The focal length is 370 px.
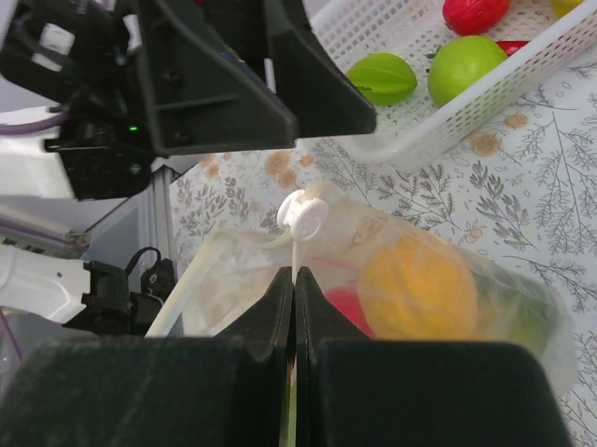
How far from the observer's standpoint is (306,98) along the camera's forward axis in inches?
8.17

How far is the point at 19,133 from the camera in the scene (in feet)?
0.869

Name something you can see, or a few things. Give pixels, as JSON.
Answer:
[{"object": "bag", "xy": [439, 290]}, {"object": "zipper", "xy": [309, 219]}]

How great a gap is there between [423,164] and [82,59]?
0.344 meters

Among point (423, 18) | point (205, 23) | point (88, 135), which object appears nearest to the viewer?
point (205, 23)

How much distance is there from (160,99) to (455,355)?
0.186 metres

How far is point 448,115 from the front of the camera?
12.66 inches

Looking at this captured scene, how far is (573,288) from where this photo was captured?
0.312 m

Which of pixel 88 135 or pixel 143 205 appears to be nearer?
pixel 88 135

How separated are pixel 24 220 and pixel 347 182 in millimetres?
660

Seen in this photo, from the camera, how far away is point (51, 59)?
0.205 m

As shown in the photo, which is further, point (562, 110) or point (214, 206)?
point (214, 206)

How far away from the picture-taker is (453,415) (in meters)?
0.030

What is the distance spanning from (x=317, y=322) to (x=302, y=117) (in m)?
0.152

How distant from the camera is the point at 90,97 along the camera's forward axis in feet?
0.737

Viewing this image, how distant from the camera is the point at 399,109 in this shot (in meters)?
0.474

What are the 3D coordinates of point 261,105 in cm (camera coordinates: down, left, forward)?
(-5.1, 1.5, 15.2)

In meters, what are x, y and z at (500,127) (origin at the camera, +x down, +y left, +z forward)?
(-0.111, -0.222, 0.401)
